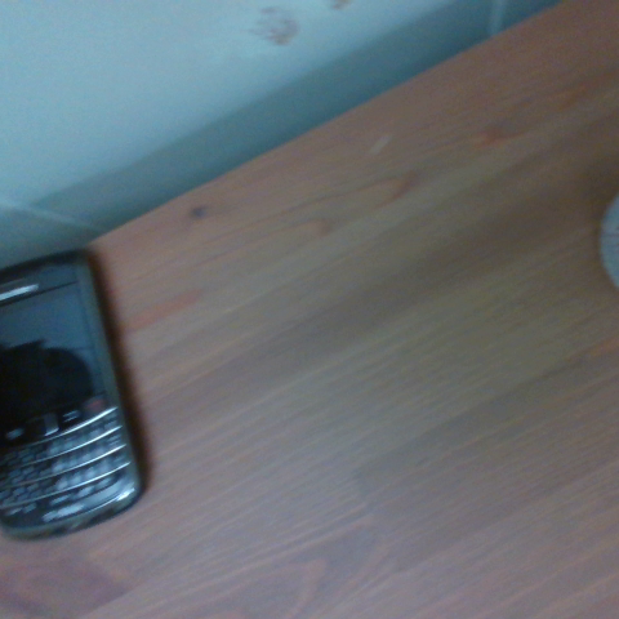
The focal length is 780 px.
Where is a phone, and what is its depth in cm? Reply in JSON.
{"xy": [58, 393], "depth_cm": 34.8}
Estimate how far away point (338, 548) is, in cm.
34.7
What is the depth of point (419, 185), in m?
0.356
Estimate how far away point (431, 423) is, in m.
0.347
